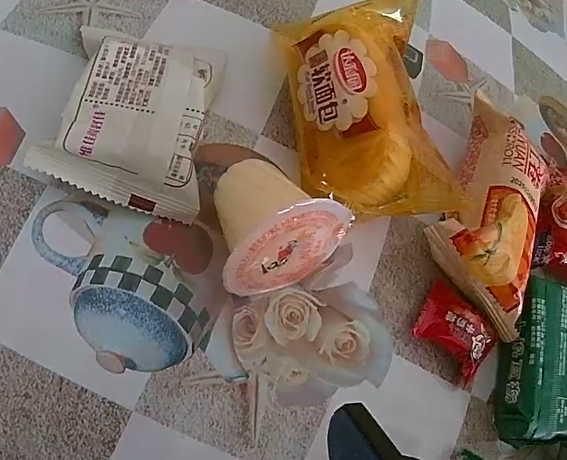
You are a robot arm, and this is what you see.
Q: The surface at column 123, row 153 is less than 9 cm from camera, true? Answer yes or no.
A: no
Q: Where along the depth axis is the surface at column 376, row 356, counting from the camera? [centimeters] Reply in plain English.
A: It's 18.5 cm away.
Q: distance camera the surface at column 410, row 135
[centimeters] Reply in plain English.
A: The camera is 17.3 cm from the surface at column 410, row 135.
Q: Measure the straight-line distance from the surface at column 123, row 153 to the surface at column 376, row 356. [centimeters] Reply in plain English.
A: It comes to 12.3 cm.
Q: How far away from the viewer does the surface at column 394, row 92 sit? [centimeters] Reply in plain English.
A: It's roughly 17.1 cm from the lens.
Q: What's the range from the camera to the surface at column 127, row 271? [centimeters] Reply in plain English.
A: Roughly 16.4 cm from the viewpoint.
